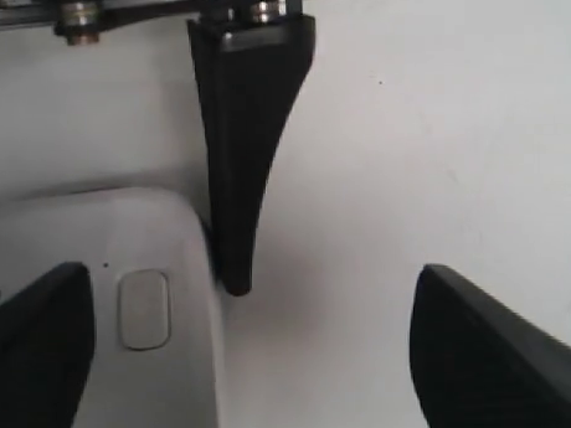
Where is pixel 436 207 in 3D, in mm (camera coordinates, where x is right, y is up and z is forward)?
(44, 2, 185)

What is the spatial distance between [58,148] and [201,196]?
4.9cm

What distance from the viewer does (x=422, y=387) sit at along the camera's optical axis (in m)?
0.12

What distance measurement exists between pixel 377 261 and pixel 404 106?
5.1 cm

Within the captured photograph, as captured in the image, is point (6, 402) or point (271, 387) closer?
point (6, 402)

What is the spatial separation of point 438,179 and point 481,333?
98mm

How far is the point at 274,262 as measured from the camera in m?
0.18

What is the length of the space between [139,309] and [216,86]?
0.191 ft

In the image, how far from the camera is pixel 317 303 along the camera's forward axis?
175mm

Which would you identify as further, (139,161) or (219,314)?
(139,161)

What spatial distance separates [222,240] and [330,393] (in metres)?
0.05

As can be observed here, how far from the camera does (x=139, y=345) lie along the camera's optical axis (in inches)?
5.76

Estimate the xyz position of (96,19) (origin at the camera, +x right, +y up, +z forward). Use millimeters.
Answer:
(-35, 36, 110)

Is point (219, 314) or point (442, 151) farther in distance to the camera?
point (442, 151)

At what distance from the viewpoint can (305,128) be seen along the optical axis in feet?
0.63

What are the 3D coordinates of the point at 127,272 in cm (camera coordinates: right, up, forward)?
(-3.9, -1.4, 15.1)

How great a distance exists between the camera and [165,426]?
142 millimetres

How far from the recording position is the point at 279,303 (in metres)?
0.17

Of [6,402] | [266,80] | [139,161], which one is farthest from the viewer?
[139,161]

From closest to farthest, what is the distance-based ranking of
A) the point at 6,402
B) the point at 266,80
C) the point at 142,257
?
1. the point at 6,402
2. the point at 266,80
3. the point at 142,257

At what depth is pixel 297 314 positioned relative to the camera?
174 mm

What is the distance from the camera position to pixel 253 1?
12.9cm

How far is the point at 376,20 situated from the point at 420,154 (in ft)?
0.16
